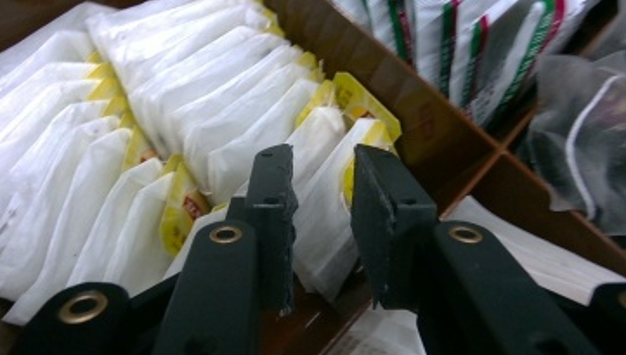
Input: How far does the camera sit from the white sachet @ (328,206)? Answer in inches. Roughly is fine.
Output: I'd estimate 5 inches.
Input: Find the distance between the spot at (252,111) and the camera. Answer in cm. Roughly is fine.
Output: 12 centimetres or so.
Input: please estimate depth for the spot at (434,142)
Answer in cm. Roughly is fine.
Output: It's roughly 13 centimetres from the lens.
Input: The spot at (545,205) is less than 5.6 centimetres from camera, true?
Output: No
